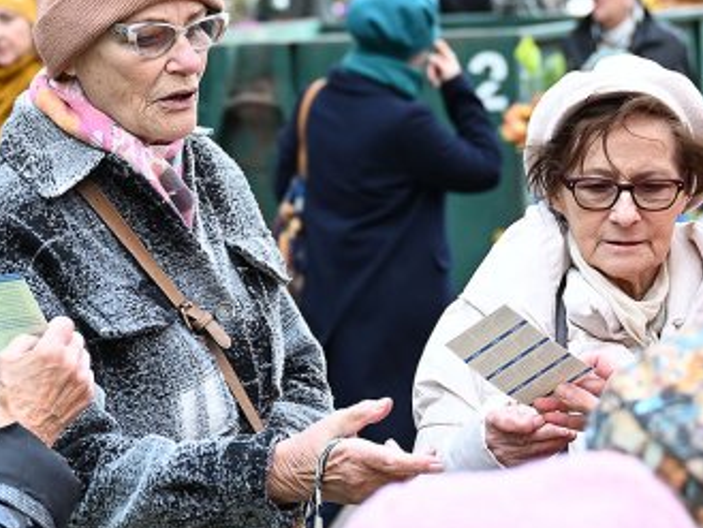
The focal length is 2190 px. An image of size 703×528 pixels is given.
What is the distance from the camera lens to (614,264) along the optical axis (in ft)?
12.7

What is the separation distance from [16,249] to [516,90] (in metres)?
8.87

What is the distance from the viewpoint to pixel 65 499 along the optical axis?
2859 mm

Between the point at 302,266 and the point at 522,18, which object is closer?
the point at 302,266

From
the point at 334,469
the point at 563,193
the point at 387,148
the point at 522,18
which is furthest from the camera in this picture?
the point at 522,18

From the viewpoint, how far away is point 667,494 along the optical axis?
2034 mm

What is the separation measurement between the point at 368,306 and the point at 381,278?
0.11 metres

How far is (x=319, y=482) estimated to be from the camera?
3.26 m

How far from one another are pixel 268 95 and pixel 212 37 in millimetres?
8010

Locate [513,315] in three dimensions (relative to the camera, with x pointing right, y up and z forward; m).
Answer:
(0.24, -0.08, 3.20)

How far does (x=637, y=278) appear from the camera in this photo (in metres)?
3.91

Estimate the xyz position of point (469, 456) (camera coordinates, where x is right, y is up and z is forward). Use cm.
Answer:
(19, -31, 354)

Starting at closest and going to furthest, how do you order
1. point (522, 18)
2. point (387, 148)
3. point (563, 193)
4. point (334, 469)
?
point (334, 469) < point (563, 193) < point (387, 148) < point (522, 18)

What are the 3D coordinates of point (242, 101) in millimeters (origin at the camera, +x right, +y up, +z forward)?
(-580, 864, 11671)

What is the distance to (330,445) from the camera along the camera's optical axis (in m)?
3.24

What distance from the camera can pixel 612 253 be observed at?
388 centimetres

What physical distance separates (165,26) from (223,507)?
819 mm

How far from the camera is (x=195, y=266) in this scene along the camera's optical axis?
356cm

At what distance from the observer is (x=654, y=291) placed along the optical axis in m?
3.93

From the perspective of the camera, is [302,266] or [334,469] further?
[302,266]

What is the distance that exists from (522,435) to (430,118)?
15.0 feet

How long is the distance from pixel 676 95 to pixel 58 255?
3.85ft
